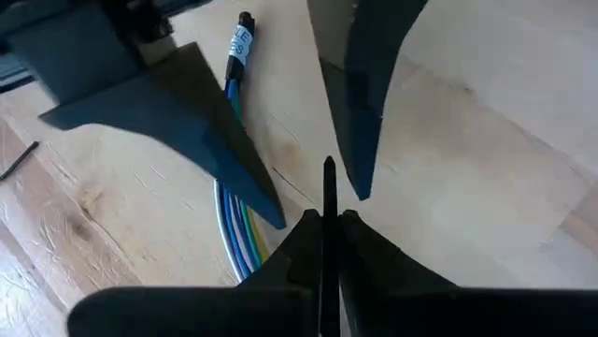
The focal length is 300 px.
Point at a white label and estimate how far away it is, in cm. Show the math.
Location: (241, 40)
Edge pixels: (237, 57), (245, 28)
Apparent size = √((245 − 237)² + (57 − 28)²) = 30 px
True size ≈ 1.6 cm
Distance from the camera = focal length × true size ÷ apparent size = 300 × 1.6 ÷ 30 = 16.0 cm
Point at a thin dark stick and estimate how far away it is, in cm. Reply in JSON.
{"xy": [34, 145], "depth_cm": 19.2}
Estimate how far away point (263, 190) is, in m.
0.11
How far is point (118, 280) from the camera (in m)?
0.17
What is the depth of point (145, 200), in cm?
16.8
